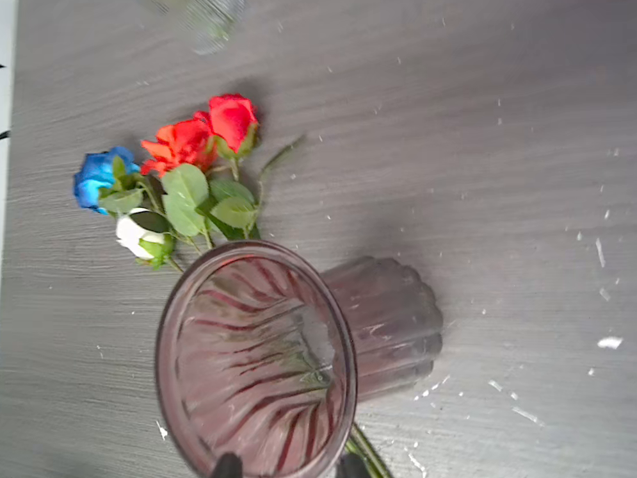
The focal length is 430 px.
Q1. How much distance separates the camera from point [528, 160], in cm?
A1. 33.6 centimeters

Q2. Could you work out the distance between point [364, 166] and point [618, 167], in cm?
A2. 18.7 centimeters

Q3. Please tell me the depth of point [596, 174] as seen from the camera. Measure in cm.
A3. 31.7 centimeters

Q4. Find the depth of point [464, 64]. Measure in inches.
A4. 14.2 inches

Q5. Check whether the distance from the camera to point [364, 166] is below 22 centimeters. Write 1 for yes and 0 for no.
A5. 0

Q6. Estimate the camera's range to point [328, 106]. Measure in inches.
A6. 16.2 inches

